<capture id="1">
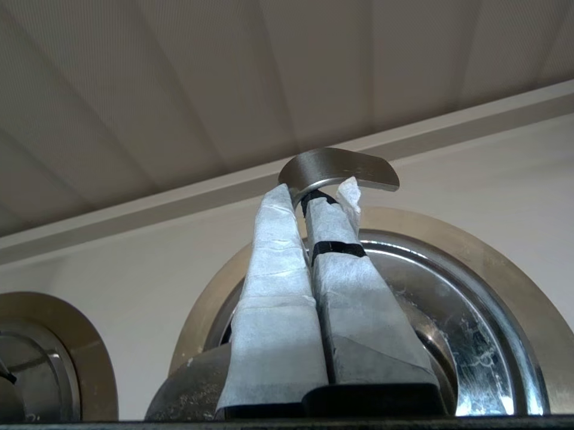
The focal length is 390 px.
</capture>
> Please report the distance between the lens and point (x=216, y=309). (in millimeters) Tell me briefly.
Close to 327 millimeters.
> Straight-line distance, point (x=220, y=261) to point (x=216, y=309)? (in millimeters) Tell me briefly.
Straight line: 50 millimeters.
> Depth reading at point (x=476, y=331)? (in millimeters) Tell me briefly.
Depth: 287 millimeters.
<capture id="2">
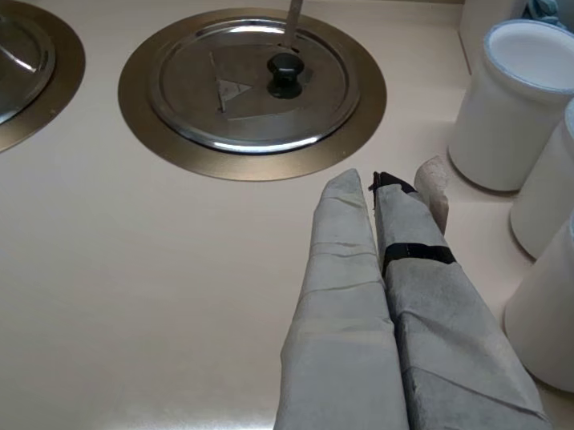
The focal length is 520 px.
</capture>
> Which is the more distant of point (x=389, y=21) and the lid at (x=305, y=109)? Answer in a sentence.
It's point (x=389, y=21).
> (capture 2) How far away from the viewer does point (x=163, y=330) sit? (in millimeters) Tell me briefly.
421 millimeters.
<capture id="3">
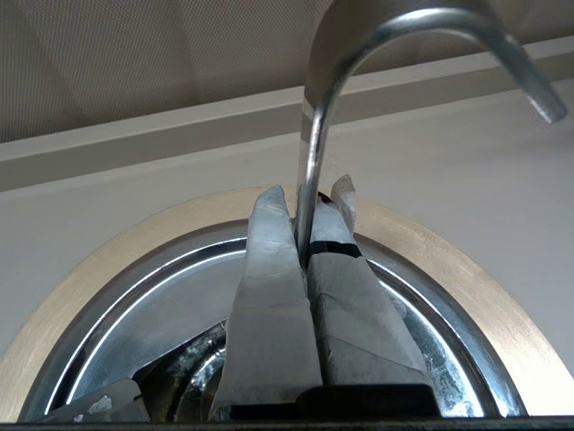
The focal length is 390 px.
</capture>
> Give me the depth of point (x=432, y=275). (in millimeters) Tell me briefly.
220 millimeters or so.
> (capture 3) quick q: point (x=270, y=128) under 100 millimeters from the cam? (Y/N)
N
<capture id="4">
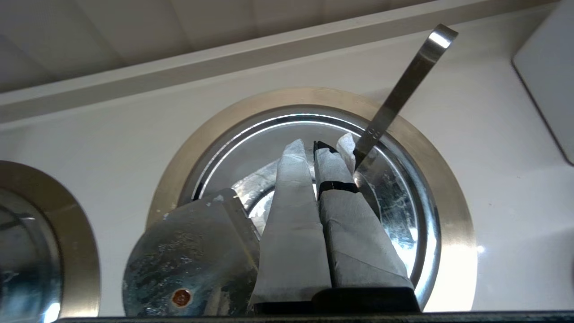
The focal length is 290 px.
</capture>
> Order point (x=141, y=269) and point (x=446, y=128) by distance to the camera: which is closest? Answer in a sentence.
Point (x=141, y=269) is closest.
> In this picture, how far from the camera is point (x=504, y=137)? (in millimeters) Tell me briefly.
299 millimeters.
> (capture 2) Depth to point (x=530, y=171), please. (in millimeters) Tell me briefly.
475 millimeters from the camera.
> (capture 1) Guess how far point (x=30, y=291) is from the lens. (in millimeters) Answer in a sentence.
I'd say 385 millimeters.
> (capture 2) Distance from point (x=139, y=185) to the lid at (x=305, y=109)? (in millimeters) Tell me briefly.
Approximately 193 millimeters.
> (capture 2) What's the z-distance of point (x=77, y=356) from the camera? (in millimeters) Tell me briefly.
408 millimeters or so.
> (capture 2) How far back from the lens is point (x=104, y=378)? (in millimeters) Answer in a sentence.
I'd say 398 millimeters.
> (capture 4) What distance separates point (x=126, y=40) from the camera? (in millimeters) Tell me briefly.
295 millimeters from the camera.
